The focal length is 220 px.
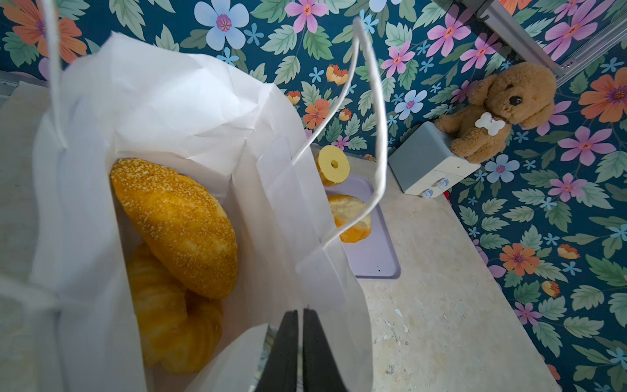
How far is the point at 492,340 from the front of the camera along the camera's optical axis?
52.0 cm

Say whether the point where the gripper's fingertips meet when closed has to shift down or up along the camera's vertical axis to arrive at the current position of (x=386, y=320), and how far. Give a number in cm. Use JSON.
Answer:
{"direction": "down", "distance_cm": 17.3}

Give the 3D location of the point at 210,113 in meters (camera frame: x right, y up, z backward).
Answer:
(-0.081, 0.068, -0.190)

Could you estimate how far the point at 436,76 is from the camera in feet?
1.80

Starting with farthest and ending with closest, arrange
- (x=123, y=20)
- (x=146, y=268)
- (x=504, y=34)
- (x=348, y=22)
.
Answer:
1. (x=504, y=34)
2. (x=348, y=22)
3. (x=123, y=20)
4. (x=146, y=268)

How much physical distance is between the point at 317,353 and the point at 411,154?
704 mm

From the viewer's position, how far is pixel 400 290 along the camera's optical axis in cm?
47.7

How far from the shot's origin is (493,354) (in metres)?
0.50

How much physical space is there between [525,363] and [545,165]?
492mm

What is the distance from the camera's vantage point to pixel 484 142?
56.6 cm

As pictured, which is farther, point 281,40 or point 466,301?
point 466,301

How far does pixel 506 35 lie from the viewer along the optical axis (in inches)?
18.48

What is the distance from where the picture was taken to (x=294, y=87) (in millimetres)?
497

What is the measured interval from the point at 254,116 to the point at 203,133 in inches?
1.91

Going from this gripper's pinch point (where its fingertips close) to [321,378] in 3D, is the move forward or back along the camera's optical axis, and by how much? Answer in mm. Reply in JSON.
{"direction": "back", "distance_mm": 35}

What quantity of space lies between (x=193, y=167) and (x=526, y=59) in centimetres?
76.9

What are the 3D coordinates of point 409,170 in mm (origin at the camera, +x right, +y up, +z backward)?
(326, 77, -678)

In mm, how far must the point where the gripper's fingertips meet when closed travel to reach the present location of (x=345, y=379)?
44

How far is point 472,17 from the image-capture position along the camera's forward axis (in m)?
0.46

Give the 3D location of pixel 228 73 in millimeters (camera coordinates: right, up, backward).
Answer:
(-61, 95, -179)

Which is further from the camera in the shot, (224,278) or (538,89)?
(538,89)

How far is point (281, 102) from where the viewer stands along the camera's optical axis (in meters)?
0.20

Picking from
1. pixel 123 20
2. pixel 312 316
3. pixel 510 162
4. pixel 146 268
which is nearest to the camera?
pixel 312 316

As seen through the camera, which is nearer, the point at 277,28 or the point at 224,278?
the point at 224,278

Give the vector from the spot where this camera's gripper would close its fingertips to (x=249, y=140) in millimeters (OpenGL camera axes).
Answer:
(-55, 104, -126)

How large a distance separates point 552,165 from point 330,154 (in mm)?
630

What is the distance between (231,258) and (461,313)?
578mm
